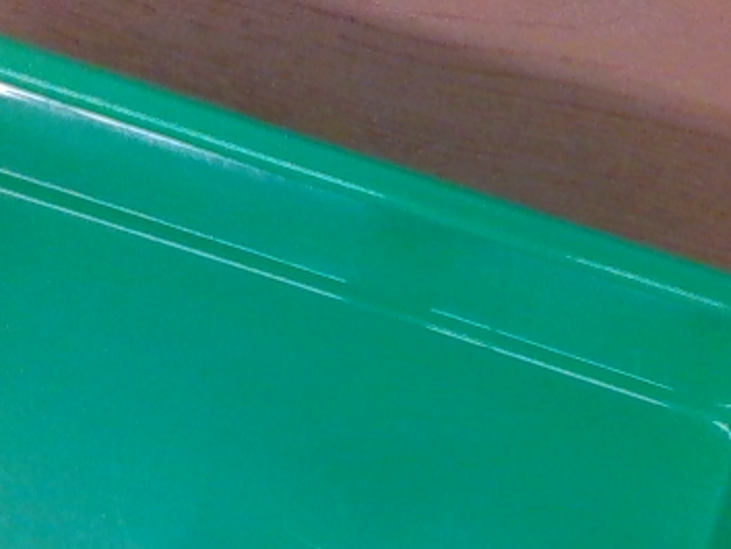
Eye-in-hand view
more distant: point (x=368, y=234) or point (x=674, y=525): point (x=674, y=525)
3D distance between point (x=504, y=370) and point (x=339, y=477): 73 millimeters
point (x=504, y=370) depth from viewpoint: 467 millimeters
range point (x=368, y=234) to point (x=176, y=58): 133 millimeters
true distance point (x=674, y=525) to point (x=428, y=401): 101 millimeters
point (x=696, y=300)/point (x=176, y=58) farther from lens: point (x=176, y=58)
